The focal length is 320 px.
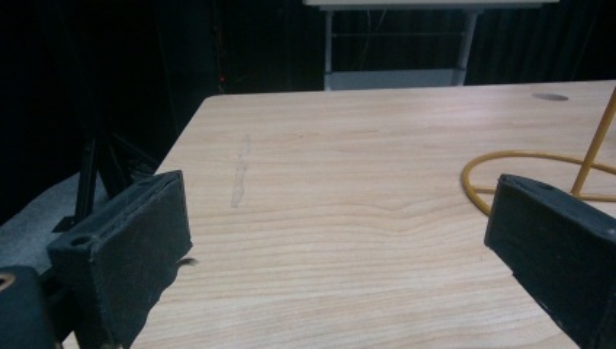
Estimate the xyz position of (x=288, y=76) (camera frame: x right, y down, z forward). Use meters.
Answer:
(-0.101, -0.506, 1.619)

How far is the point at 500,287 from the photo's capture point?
17.2cm

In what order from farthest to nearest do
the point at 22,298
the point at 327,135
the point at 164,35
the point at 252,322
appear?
the point at 164,35 → the point at 327,135 → the point at 252,322 → the point at 22,298

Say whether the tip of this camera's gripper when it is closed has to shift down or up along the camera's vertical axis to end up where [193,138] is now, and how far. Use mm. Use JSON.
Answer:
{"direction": "up", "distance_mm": 49}

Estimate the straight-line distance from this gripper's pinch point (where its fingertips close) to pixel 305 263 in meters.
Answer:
0.090

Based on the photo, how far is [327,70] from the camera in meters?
1.669

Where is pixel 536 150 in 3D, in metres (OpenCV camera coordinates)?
(0.239, -0.025, 0.327)

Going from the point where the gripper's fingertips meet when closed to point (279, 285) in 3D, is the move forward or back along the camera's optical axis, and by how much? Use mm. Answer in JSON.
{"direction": "forward", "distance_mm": 62}

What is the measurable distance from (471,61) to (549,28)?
0.547 metres

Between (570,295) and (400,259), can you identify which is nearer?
(570,295)

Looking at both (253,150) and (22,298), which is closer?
(22,298)

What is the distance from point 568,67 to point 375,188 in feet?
9.003

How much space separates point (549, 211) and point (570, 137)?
377 millimetres

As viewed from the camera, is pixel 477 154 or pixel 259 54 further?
pixel 259 54

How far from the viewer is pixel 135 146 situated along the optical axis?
130.1 centimetres

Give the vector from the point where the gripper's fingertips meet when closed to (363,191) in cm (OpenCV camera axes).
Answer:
(3.7, 0.6, 14.8)

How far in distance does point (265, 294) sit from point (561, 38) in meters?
2.790

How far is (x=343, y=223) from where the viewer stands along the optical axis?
224 mm

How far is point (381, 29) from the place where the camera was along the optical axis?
178.0 centimetres

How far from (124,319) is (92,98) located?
1.339 m

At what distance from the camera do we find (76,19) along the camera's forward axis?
3.443ft

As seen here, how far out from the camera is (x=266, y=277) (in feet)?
0.594

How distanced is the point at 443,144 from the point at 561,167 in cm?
10.6

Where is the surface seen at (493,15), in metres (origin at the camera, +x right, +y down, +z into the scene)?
(1.187, -1.023, 2.006)

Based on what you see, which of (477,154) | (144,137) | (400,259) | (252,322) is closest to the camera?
(252,322)

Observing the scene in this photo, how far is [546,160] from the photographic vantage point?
11.96 inches

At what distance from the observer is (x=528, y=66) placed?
2.195m
